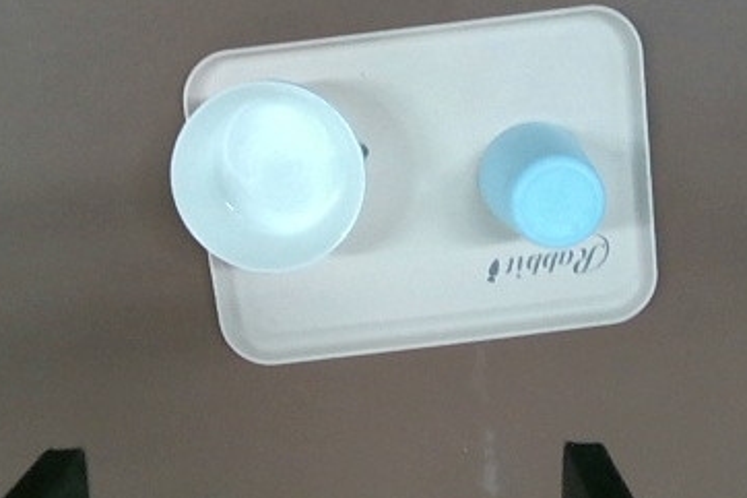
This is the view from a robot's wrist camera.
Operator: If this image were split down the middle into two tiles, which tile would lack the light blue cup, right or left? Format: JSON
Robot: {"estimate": "left"}
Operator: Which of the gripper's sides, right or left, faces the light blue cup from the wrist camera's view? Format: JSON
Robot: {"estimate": "right"}
